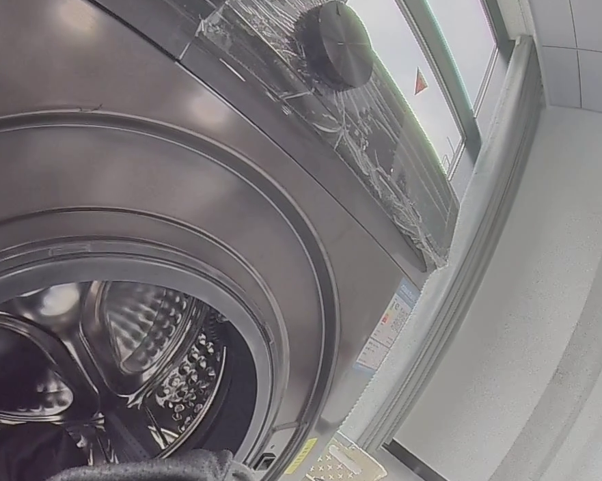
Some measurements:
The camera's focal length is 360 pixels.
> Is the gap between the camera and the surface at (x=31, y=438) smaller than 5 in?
No.
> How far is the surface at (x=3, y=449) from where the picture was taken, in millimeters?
262 mm.
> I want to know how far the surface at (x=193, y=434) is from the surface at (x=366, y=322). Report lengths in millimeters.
226 mm.
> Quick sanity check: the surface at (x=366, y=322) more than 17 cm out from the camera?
Yes.
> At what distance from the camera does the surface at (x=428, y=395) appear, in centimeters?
224.7 cm.
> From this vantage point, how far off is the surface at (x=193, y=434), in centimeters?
34.7 cm.
